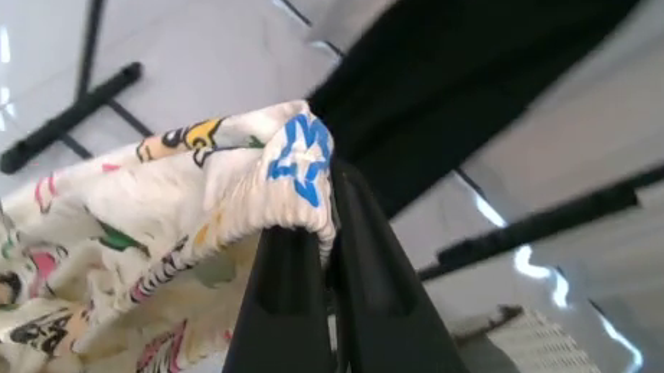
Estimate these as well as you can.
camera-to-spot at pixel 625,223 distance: 1.39 metres.
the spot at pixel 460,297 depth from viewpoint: 1.40 metres.
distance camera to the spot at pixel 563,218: 0.62 metres.
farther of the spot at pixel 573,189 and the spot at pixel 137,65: The spot at pixel 573,189.
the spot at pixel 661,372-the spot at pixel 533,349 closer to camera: The spot at pixel 533,349.
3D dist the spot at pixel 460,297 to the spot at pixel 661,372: 0.81 metres.
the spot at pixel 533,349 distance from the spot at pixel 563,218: 0.41 metres.
